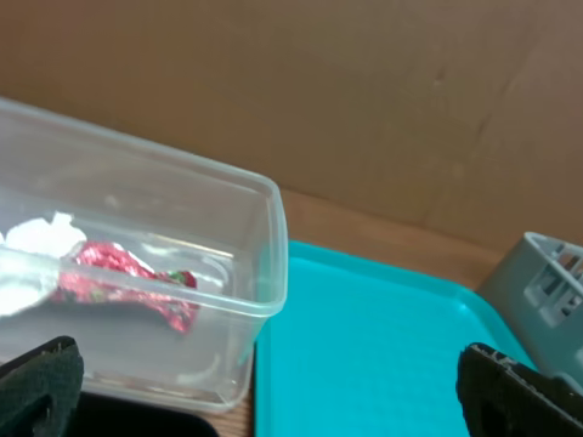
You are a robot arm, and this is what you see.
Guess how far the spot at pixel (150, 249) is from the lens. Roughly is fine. 39 cm
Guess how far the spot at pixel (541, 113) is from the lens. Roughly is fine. 60 cm
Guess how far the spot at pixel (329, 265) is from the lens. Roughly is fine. 48 cm
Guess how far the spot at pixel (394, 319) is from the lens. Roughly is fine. 43 cm
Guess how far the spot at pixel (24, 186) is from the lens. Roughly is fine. 37 cm
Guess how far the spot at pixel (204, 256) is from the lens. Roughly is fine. 41 cm
